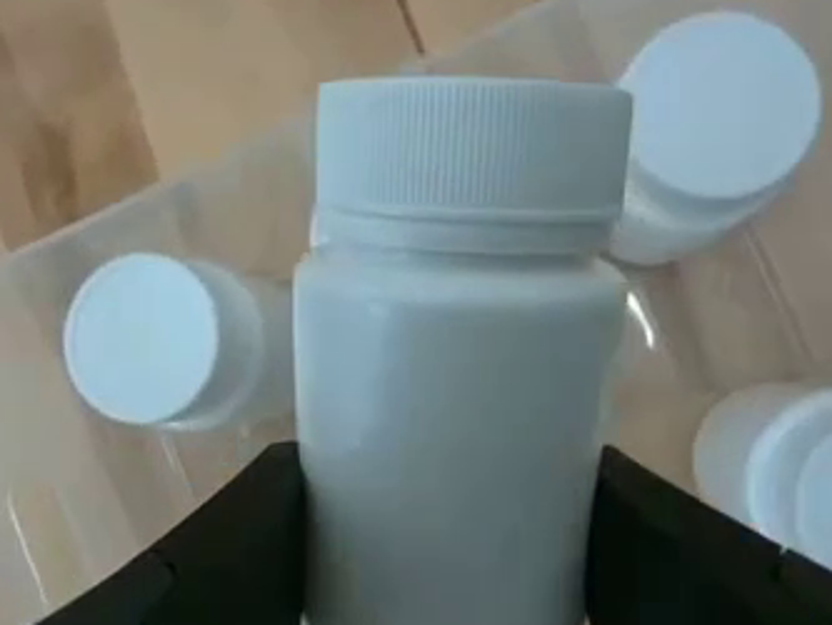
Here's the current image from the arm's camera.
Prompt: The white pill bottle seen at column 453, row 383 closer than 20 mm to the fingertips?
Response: No.

